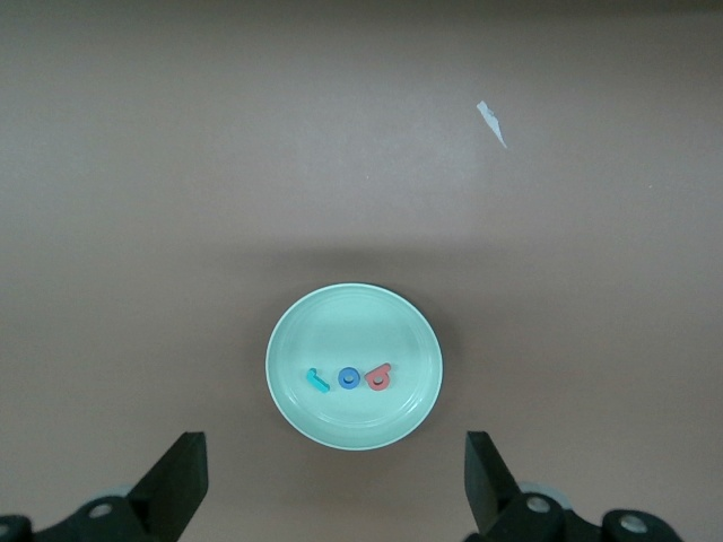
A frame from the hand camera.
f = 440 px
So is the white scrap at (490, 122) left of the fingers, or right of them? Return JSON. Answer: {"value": "right"}
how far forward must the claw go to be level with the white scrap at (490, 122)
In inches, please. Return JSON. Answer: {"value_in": 12.5}
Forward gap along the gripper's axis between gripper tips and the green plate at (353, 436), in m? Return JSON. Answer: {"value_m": 0.345}
